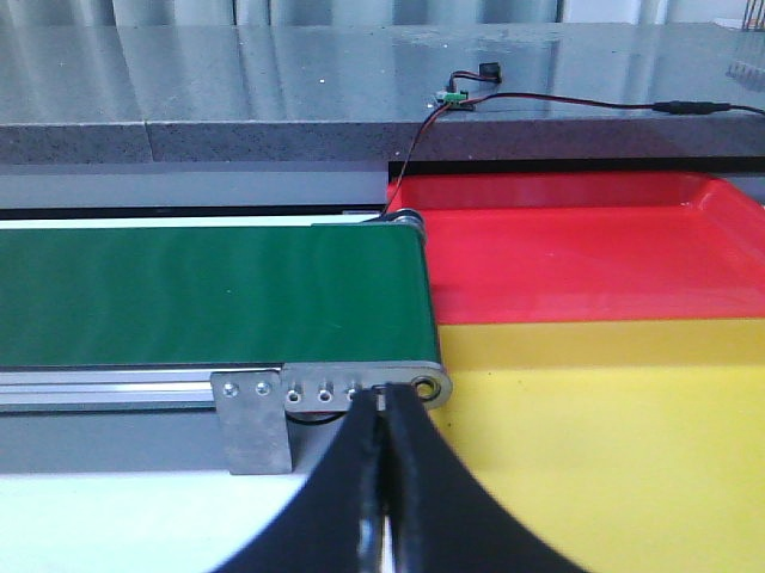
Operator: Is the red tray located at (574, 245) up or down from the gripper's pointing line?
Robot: Down
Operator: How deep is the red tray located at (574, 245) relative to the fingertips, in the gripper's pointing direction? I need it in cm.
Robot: 40.4 centimeters
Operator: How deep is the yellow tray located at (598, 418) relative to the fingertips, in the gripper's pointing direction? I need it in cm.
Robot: 19.3 centimeters
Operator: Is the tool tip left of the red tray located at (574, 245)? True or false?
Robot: True
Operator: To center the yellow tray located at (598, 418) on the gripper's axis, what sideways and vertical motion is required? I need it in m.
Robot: Right: 0.122 meters, then down: 0.128 meters
